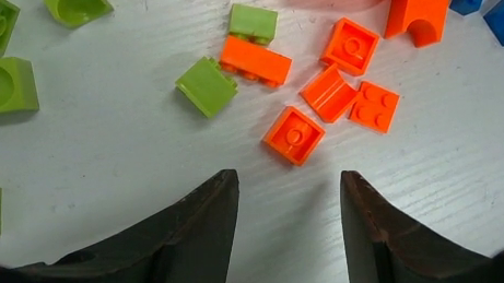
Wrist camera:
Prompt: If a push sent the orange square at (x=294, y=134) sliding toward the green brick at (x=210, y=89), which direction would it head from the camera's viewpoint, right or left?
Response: left

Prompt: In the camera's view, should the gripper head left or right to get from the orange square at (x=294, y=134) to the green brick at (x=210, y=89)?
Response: left

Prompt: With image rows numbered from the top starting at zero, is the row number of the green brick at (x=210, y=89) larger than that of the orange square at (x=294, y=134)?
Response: no

